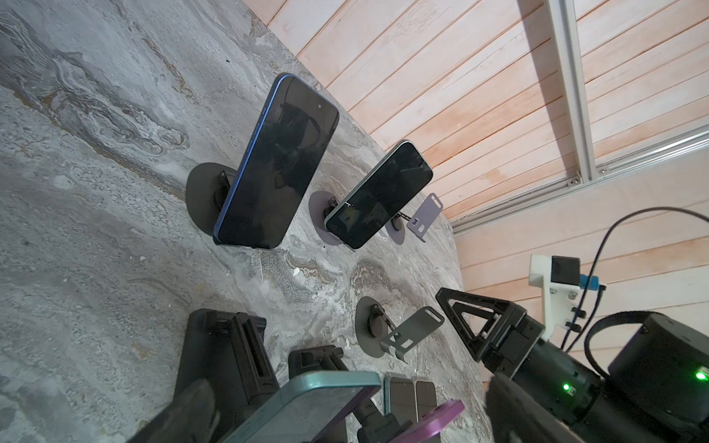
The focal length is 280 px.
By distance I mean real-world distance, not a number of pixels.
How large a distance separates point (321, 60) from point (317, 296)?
402mm

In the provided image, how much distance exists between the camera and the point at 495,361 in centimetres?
25.2

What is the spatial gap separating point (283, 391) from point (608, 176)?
90.5 centimetres

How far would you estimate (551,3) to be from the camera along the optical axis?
42.3 centimetres

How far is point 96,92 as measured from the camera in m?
0.231

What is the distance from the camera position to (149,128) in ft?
0.835

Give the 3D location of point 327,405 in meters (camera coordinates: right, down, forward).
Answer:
(-0.015, 0.095, 0.150)

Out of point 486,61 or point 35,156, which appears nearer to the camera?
point 35,156

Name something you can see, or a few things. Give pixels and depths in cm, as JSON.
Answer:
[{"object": "teal phone", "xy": [295, 415], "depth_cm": 14.2}, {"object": "blue-edged phone", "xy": [278, 162], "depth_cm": 23.7}, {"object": "purple-backed phone", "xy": [430, 427], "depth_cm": 19.1}]

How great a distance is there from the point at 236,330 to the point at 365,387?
0.402ft

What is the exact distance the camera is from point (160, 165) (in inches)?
9.89

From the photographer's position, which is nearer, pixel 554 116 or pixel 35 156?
pixel 35 156

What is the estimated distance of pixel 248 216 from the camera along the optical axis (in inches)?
9.58

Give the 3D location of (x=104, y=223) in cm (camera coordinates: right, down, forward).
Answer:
(-18.7, 0.2, 20.5)

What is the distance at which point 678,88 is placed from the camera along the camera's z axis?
1.874ft

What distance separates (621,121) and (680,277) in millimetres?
332

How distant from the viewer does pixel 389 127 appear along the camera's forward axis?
0.629 meters

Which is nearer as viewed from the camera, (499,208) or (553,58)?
(553,58)
